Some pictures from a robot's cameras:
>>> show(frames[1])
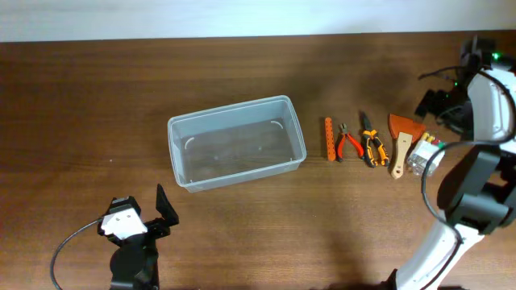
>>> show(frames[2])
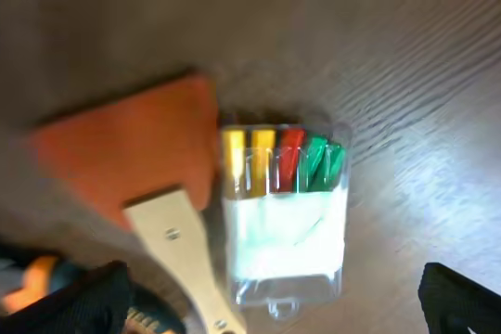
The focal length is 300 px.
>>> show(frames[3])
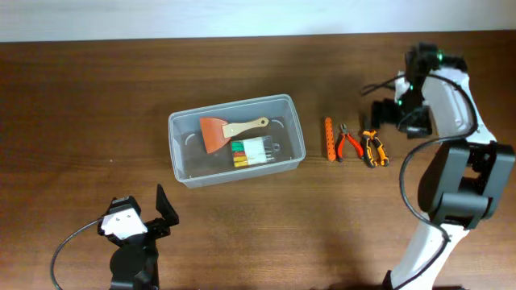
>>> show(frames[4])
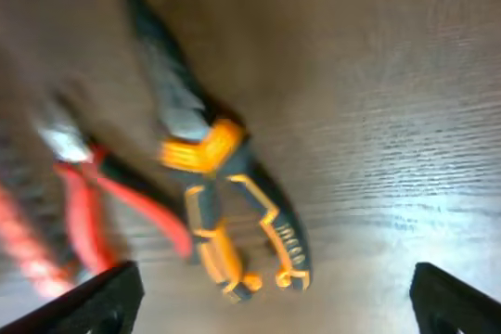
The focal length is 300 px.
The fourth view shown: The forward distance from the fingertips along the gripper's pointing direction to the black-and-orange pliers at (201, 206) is 0.05 meters.
